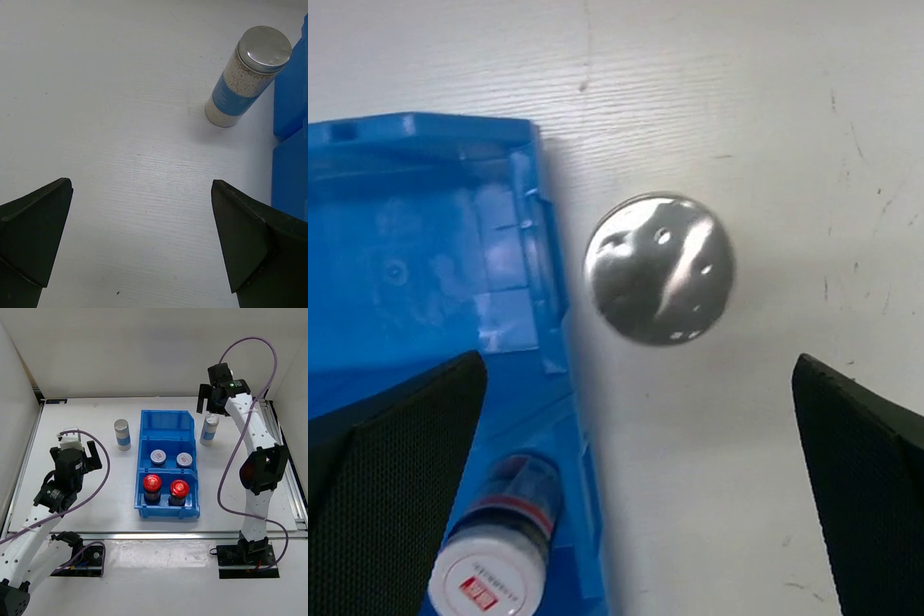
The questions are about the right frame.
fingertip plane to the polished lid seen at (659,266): 0.153 m
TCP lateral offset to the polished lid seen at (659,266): Right by 0.005 m
